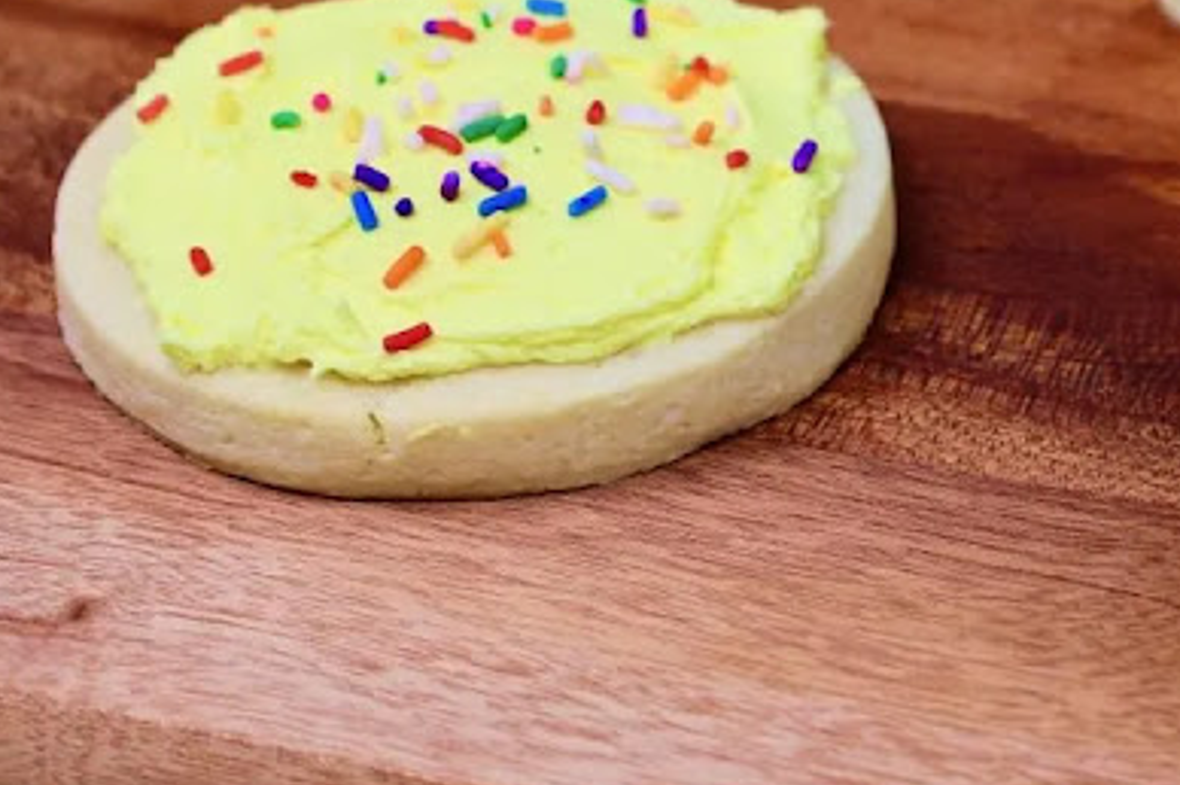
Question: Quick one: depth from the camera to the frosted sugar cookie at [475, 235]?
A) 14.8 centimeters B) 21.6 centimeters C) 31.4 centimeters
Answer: C

